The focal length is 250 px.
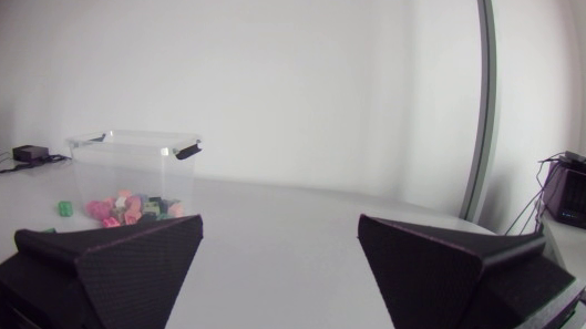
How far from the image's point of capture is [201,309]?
0.271 meters

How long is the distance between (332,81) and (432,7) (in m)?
0.503

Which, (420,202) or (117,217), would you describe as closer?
(117,217)

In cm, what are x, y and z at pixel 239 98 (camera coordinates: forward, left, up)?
(76.2, 16.7, 20.9)

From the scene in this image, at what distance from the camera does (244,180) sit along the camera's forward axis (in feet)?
2.697

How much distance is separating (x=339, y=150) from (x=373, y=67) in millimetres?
295

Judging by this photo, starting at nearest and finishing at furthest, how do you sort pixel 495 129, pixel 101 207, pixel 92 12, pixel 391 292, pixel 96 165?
pixel 391 292, pixel 96 165, pixel 101 207, pixel 495 129, pixel 92 12

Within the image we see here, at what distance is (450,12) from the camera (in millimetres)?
685

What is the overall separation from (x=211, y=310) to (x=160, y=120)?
701 millimetres

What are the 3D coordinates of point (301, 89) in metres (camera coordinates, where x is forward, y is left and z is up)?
(0.758, -0.028, 0.233)

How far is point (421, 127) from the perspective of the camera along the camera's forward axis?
784 millimetres

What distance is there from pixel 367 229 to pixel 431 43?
886mm

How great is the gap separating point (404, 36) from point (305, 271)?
78.0 cm

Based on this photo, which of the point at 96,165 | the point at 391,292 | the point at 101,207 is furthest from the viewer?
the point at 101,207

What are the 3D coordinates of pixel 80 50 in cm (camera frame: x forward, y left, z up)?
(69.5, 89.5, 47.7)

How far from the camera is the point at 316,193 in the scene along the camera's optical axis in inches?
30.22

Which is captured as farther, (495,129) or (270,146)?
(270,146)

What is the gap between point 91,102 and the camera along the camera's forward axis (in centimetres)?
74.9

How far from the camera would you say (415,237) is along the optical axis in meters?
0.072

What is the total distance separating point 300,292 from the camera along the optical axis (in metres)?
0.331

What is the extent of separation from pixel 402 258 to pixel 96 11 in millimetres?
1227

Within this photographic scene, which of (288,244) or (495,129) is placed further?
(495,129)

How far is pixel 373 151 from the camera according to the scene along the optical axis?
80.2 centimetres
